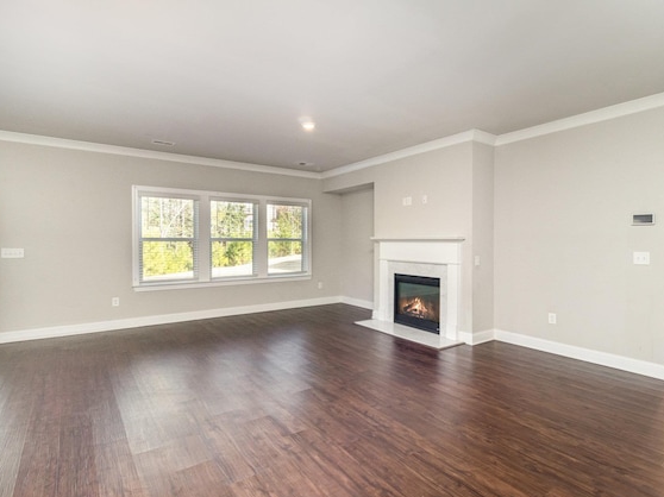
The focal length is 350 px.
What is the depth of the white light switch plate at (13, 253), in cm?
474.6
